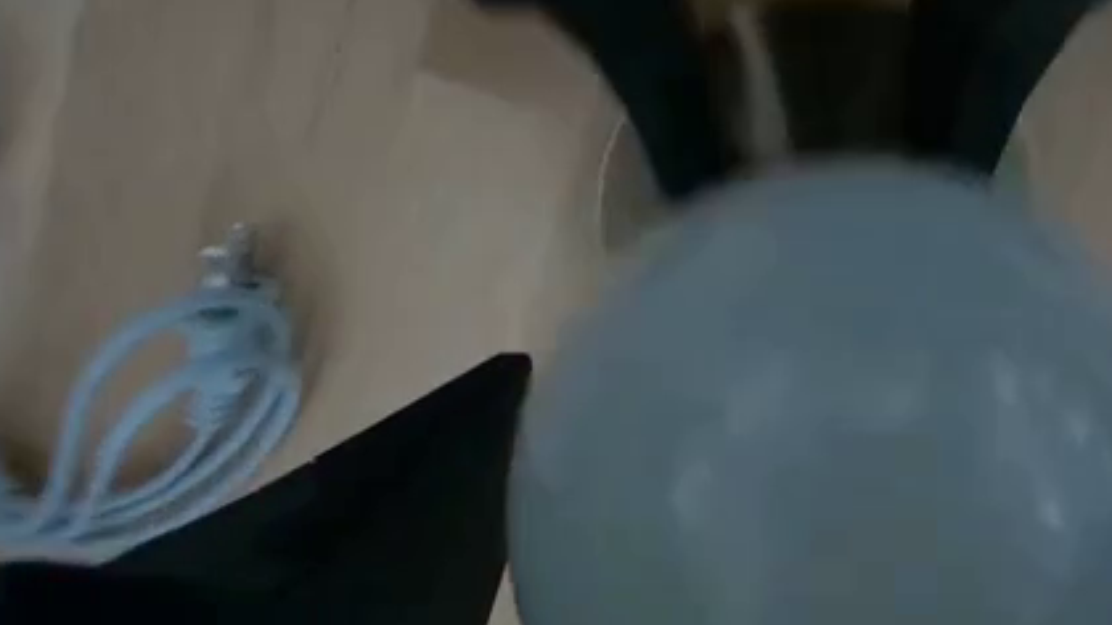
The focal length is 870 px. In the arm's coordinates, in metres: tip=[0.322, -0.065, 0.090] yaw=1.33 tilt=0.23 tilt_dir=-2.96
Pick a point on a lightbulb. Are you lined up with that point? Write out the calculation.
Lightbulb: pixel (875, 435)
Spot straight below the gripper: (773, 383)
Gap right in the image ≈ 0.007 m
Gap up in the image ≈ 0.010 m, ignoring height (the point only appears below the landing spot because of the viewpoint)
Image right, in the arm's axes = (cos(yaw), sin(yaw)) = (cos(1.33), sin(1.33)) = (0.238, 0.971)
Image up, in the arm's axes = (-sin(yaw), cos(yaw)) = (-0.971, 0.238)
Move = gap right × image right + gap up × image up = 0.007 × (0.238, 0.971) + 0.010 × (-0.971, 0.238) = (-0.008, 0.009) m
Goal = tip + move = (0.322, -0.065) + (-0.008, 0.009) = (0.314, -0.056) m
Length of the move = √((-0.008)² + 0.009²) = 0.012 m
Lined up (within 0.02 m)? 0.012 < 0.02, so yes
